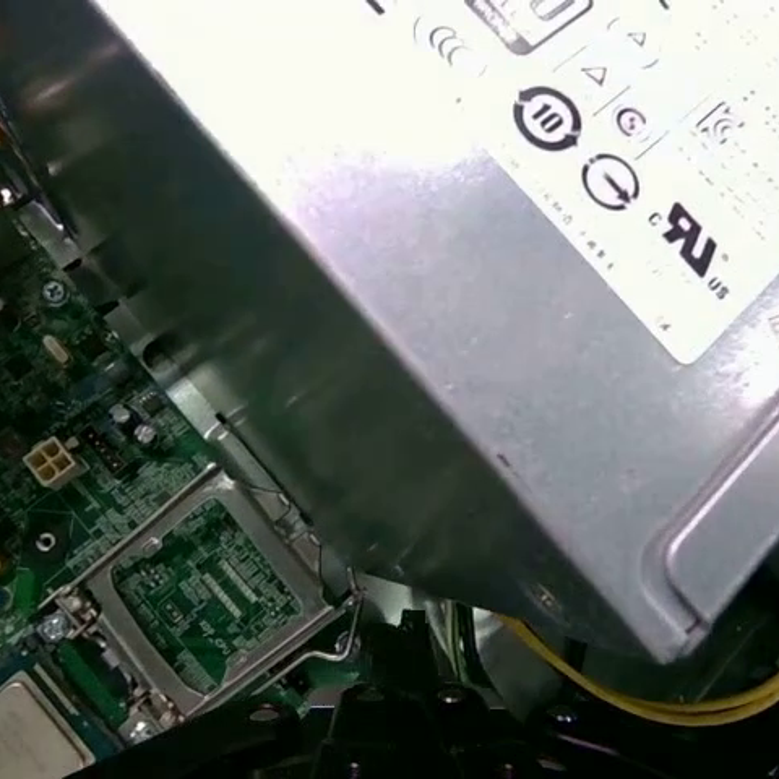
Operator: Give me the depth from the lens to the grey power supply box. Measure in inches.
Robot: That's 2.1 inches.
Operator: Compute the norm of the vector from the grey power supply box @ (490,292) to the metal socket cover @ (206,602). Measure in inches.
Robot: 5.9 inches
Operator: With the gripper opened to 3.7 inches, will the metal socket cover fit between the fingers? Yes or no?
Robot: yes
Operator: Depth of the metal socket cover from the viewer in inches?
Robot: It's about 7.0 inches away.
